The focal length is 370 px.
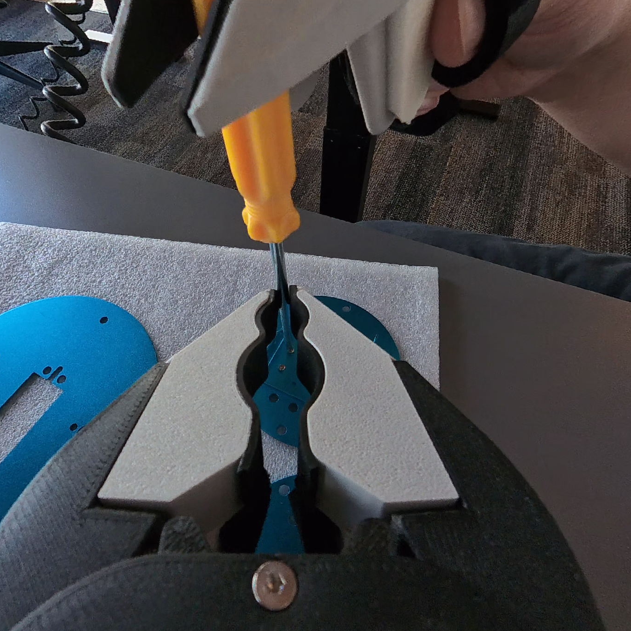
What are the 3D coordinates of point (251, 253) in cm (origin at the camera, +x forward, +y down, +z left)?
(22.0, -3.7, 4.0)

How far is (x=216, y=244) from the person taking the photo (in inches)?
8.94

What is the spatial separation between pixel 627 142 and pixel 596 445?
0.149 m

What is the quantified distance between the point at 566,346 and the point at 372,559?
0.184 metres

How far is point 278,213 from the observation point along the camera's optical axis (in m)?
0.101

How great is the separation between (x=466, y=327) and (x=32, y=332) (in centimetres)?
22.8

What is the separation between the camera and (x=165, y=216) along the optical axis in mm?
239

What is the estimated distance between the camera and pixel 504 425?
17.3 centimetres

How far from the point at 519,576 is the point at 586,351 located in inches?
6.81

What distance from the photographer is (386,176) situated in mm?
1335

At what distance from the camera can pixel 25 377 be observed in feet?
0.566

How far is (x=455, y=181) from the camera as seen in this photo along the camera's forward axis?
133.0cm

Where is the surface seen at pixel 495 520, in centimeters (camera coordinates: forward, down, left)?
(6.3, 3.4, -2.9)

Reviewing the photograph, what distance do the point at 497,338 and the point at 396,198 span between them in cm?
116.7

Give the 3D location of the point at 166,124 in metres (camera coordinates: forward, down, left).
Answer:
(1.474, -0.771, 0.609)

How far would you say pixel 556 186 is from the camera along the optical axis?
1321 mm

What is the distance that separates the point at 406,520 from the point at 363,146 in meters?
0.639

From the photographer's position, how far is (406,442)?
7.6 cm
